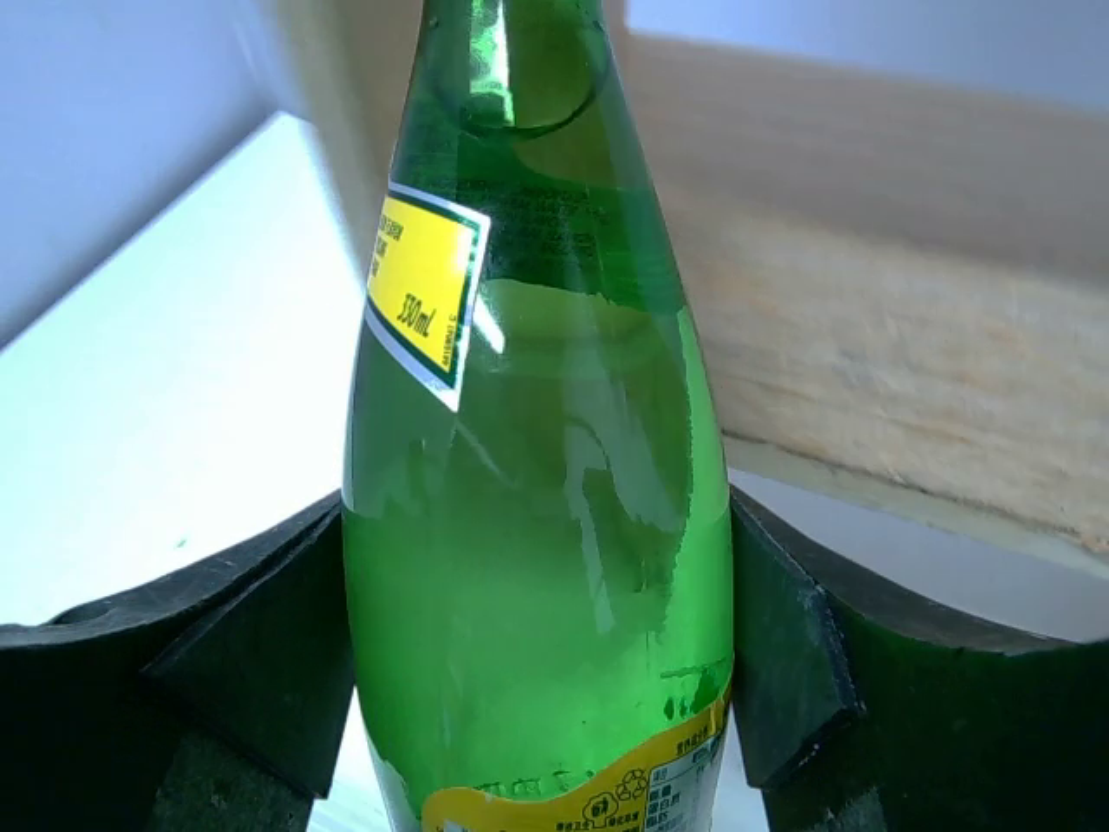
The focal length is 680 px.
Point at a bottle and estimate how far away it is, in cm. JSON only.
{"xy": [538, 527], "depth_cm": 8.4}
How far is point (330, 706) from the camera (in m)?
0.115
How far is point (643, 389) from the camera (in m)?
0.088
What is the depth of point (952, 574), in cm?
37.6
